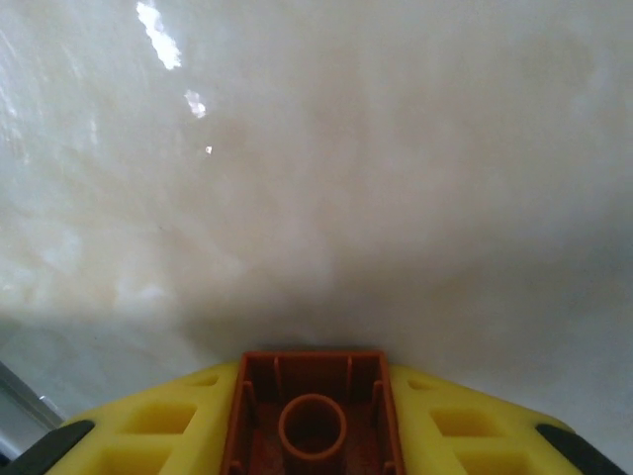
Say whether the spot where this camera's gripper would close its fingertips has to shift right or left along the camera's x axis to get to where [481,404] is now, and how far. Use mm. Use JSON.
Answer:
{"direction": "right", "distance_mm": 31}

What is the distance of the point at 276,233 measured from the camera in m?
0.07

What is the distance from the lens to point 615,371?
0.09 metres

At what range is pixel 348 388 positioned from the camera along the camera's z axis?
3.46 inches

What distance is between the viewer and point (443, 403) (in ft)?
0.23

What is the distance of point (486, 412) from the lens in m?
0.07

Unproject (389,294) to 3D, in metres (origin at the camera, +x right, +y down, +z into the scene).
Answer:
(0.016, 0.011, 0.081)

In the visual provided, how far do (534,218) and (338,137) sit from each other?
0.125 ft

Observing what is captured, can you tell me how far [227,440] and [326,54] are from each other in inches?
2.68

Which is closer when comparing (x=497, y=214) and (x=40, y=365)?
(x=497, y=214)

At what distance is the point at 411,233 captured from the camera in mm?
73

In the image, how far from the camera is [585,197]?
0.07m

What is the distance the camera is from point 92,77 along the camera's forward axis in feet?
0.20

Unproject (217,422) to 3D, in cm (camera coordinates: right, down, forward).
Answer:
(-1.6, 3.1, 6.6)

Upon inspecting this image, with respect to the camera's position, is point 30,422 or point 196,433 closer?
point 196,433

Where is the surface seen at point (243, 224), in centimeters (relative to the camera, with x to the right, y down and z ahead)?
(-1.3, -0.3, 7.4)

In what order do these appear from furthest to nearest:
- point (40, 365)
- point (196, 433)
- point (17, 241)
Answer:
point (40, 365), point (17, 241), point (196, 433)

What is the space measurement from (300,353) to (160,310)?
3.3 centimetres

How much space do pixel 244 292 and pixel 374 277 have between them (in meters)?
0.03

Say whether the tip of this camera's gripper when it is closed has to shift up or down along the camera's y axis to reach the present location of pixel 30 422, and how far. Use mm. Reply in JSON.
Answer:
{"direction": "down", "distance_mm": 21}

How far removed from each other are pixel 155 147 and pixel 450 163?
51mm

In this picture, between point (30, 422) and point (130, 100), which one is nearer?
point (130, 100)

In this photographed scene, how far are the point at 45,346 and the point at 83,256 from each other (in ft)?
0.12

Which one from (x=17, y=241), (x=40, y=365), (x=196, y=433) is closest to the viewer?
(x=196, y=433)

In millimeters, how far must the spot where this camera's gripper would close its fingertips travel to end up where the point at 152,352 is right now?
41

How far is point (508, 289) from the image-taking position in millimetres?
78

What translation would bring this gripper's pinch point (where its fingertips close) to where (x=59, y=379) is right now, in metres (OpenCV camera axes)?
(-0.070, 0.004, 0.012)
